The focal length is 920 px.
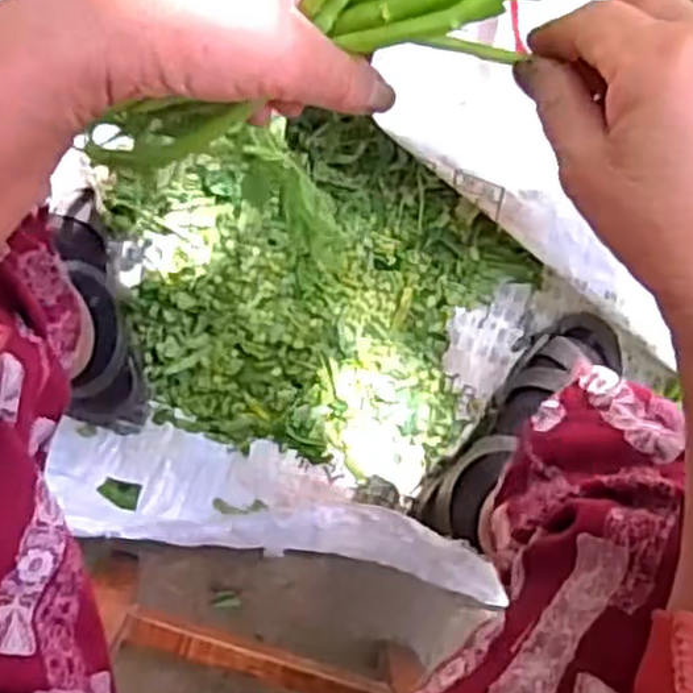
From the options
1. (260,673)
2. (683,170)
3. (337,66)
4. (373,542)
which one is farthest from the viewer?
(373,542)

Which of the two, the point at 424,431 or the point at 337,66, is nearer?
the point at 337,66

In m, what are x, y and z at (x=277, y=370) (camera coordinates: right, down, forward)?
(-0.057, 0.020, 0.761)

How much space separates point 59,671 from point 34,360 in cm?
13.4

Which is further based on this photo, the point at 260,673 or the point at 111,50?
the point at 260,673

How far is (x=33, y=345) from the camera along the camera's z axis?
0.401 meters

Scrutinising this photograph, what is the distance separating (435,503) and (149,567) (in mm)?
240

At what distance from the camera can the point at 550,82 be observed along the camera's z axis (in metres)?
0.316

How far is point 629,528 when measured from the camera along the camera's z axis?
1.222ft

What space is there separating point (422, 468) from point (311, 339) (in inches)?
5.69

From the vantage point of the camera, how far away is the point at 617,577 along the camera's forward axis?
37.0 centimetres

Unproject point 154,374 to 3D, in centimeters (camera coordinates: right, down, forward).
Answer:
(-15.6, 2.3, 75.6)

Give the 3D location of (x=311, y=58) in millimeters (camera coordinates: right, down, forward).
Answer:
(-11, -93, 298)

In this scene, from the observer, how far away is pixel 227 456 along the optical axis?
754mm

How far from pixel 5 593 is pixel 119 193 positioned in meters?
0.442

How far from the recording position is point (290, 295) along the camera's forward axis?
2.508 ft

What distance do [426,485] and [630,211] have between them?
52.2 centimetres

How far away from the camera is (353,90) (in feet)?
1.044

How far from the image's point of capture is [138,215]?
2.492ft

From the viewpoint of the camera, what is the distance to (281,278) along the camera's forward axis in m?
0.765

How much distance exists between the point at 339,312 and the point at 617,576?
1.430 ft

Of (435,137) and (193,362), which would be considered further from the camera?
(193,362)

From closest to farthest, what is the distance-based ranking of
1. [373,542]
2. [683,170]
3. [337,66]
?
[683,170], [337,66], [373,542]
